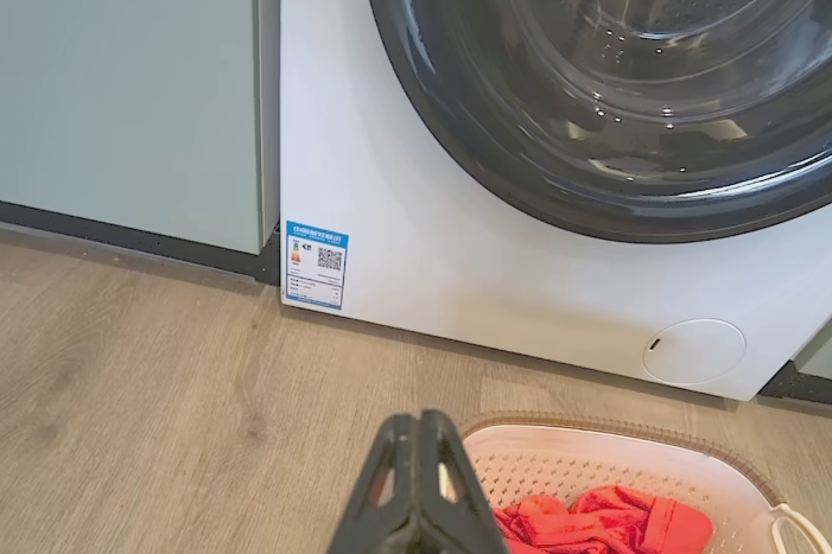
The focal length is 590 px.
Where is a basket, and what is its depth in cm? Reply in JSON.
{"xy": [538, 453], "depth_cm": 52.0}
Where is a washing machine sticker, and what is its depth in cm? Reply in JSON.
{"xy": [311, 246], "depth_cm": 63.8}
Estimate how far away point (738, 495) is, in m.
0.50
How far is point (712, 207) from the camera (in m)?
0.51
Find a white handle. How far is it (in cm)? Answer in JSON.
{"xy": [792, 516], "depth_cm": 45.4}
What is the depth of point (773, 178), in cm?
48.7
